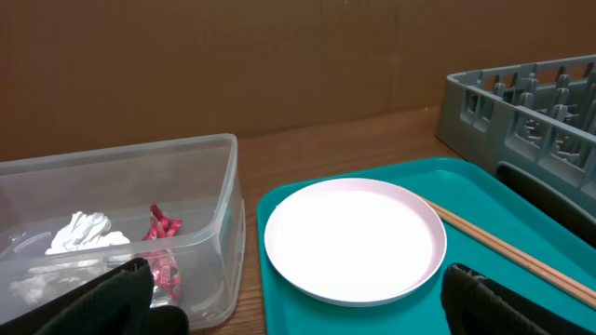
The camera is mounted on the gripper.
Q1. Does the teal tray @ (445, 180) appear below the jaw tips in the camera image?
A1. No

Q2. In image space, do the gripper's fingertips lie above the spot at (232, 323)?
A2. Yes

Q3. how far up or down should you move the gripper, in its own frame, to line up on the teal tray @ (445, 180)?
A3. 12.6 centimetres down

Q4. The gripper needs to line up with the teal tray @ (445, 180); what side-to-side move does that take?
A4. 20.2 centimetres right

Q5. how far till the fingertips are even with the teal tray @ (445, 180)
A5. Approximately 29.6 centimetres

